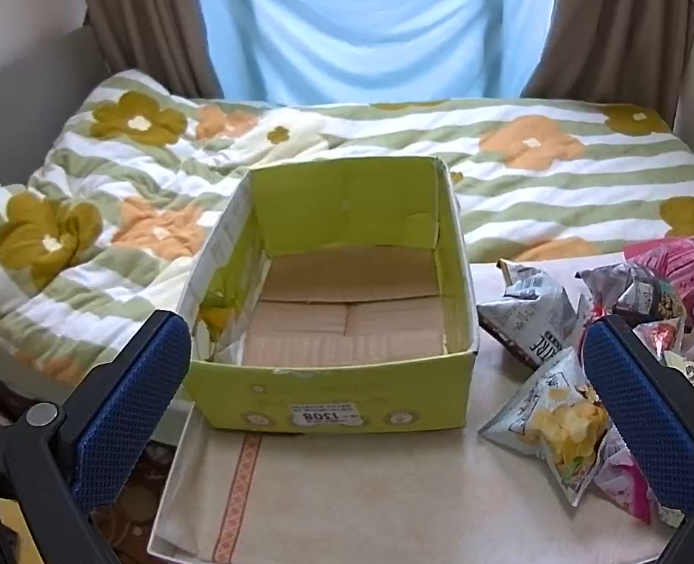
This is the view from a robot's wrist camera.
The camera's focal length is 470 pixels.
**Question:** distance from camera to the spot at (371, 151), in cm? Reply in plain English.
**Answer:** Maybe 119.2 centimeters.

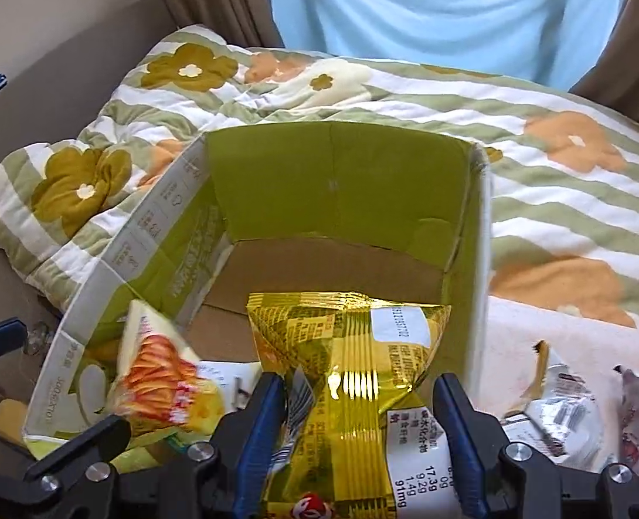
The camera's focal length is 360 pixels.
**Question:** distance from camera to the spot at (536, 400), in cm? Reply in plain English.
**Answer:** Maybe 18.2 centimeters.

